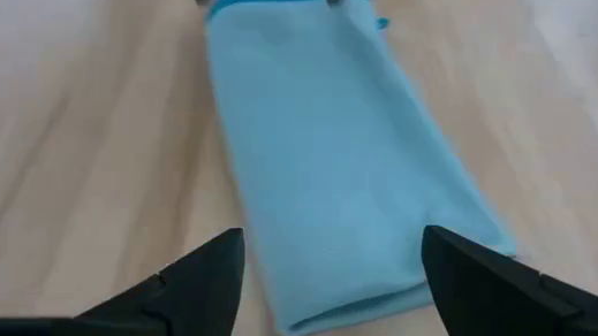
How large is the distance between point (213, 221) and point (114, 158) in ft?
0.181

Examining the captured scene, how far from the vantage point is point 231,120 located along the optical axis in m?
0.182

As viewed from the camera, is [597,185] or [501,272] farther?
[597,185]

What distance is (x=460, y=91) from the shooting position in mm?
232

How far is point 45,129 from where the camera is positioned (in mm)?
170

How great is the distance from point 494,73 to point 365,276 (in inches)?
7.15

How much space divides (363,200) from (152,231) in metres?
0.090

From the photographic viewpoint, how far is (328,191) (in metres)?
0.167

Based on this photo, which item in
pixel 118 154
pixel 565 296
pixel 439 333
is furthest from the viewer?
pixel 118 154

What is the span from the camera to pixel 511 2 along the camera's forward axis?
31.1 cm

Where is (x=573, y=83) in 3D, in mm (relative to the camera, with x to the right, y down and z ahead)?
(188, -58, 257)

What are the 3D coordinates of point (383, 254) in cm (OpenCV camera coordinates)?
(3.4, 3.5, 15.1)

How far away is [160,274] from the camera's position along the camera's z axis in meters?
0.074

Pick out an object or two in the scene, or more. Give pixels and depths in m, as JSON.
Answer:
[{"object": "folded blue towel", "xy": [347, 158], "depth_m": 0.180}]

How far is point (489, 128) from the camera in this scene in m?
0.216

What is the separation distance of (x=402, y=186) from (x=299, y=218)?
5.3cm

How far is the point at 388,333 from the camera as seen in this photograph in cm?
14.0

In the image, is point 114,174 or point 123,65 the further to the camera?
point 123,65
